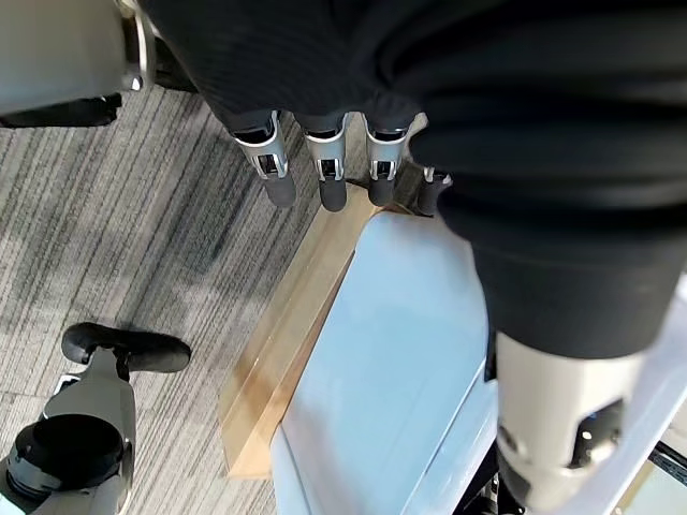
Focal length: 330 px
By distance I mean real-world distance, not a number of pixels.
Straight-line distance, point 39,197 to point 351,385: 0.526 metres.
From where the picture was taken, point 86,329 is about 0.547 metres away.
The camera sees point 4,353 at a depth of 0.534 metres.
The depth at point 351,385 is 0.367 metres.
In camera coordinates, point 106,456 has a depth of 0.322 metres.
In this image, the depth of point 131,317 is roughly 0.578 metres.
